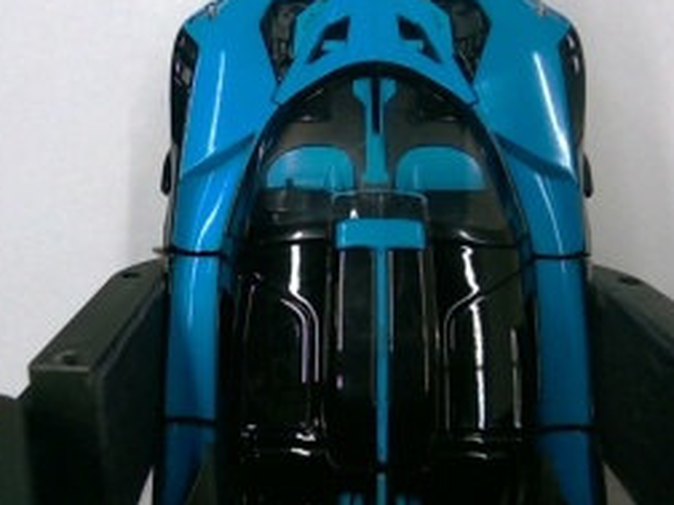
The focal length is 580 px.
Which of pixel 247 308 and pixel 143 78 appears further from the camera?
pixel 143 78

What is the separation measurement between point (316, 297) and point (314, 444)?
19mm

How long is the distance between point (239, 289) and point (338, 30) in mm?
42

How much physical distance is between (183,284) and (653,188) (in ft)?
0.316

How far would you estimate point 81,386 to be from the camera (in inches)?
2.41

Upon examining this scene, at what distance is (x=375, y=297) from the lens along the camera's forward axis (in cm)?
7.7

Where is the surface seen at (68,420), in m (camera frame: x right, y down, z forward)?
(-0.030, 0.019, 0.063)

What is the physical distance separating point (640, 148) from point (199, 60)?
0.091 metres

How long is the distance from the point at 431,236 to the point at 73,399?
4.9cm

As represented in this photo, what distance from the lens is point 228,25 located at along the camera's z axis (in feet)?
0.289

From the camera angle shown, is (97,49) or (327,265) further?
(97,49)

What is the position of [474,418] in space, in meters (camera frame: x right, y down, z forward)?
(0.018, 0.021, 0.076)

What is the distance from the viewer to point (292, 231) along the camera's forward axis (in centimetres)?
8.1

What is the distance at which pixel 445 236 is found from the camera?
8.1cm

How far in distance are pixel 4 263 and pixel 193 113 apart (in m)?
0.058

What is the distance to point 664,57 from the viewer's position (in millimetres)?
127

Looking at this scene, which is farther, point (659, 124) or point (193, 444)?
point (659, 124)

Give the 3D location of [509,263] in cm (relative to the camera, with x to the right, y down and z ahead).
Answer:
(2.4, 0.1, 8.1)

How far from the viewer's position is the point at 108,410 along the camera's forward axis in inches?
2.52

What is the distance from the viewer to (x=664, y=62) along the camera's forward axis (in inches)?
4.98

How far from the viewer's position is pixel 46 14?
4.93 inches
